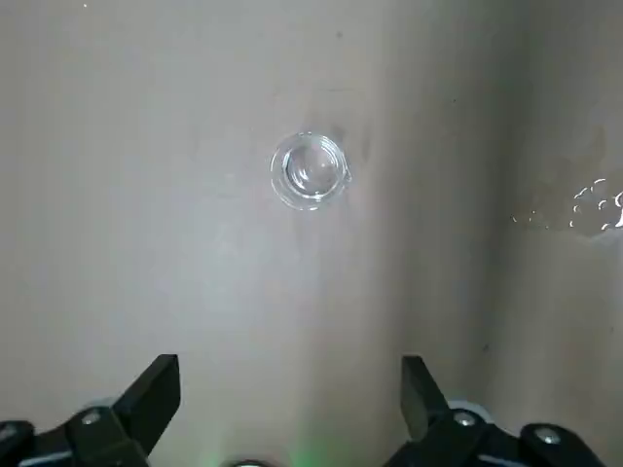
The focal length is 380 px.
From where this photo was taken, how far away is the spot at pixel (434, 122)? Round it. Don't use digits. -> Fifty-five centimetres
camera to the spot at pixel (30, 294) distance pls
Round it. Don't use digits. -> Sixty-two centimetres
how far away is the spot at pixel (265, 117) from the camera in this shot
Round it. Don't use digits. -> Fifty-five centimetres
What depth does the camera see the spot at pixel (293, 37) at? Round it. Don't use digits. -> Fifty-three centimetres
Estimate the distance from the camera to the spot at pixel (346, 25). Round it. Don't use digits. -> Fifty-two centimetres
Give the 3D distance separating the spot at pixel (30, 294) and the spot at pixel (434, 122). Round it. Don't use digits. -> Seventy centimetres
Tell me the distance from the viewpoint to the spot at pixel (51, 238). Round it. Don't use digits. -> Sixty centimetres
